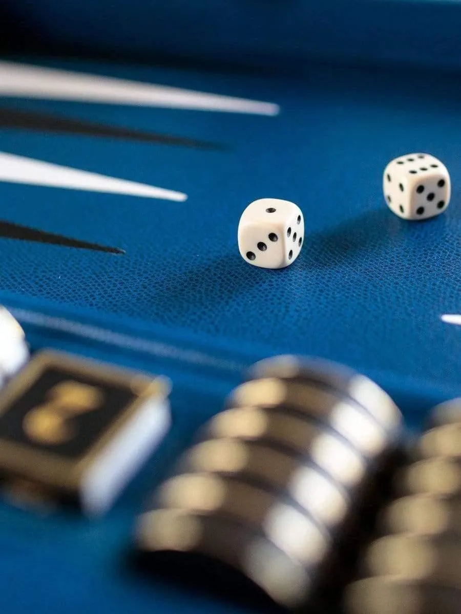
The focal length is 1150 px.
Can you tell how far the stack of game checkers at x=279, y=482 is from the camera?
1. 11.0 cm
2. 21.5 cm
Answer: 2. 21.5 cm
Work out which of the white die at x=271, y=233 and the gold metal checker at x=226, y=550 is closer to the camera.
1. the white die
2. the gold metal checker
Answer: 2. the gold metal checker
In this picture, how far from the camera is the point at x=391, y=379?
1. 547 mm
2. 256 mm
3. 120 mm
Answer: 2. 256 mm
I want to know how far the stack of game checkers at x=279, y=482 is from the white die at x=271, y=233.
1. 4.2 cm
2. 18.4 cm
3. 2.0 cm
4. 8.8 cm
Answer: 4. 8.8 cm
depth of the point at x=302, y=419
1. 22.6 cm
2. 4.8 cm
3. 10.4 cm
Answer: 1. 22.6 cm
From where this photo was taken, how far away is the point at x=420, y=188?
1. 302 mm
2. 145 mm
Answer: 1. 302 mm
